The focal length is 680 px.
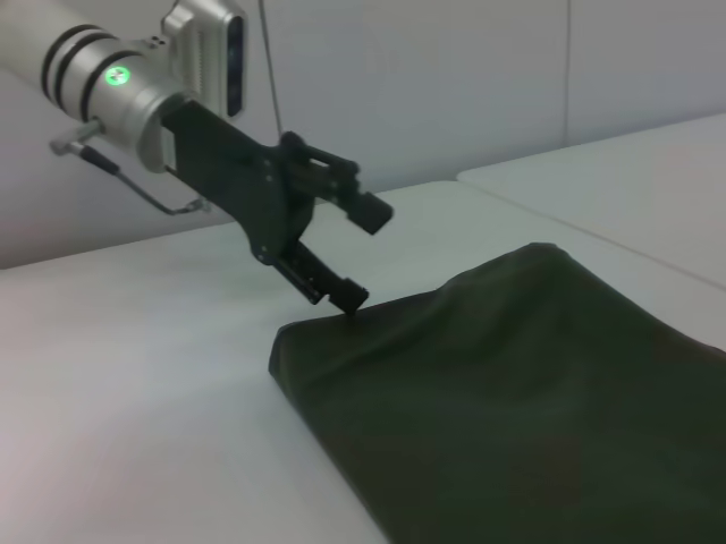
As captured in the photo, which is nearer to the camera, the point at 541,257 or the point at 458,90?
the point at 541,257

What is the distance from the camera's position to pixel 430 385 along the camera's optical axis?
40.4 cm

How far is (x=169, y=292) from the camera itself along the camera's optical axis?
58.3 cm

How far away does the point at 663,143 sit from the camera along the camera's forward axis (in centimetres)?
87.7

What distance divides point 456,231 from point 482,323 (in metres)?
0.222

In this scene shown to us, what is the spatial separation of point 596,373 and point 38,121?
0.550 m

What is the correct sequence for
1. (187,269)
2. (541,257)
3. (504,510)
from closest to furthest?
(504,510), (541,257), (187,269)

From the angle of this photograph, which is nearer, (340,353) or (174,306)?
(340,353)

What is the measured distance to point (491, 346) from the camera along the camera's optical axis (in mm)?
429

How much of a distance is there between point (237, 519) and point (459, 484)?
0.107m

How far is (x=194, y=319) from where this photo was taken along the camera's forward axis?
532 millimetres

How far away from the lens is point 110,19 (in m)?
0.655

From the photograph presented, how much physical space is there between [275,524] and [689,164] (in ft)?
2.172

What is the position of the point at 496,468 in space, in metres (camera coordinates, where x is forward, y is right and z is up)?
(0.340, 0.062, -0.096)

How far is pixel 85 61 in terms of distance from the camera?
1.418 ft

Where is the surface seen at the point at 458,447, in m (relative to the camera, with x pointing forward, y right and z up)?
(0.357, 0.046, -0.090)

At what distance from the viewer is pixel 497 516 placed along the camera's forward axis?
12.27 inches

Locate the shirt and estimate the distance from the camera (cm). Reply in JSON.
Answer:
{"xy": [533, 397], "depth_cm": 39.0}
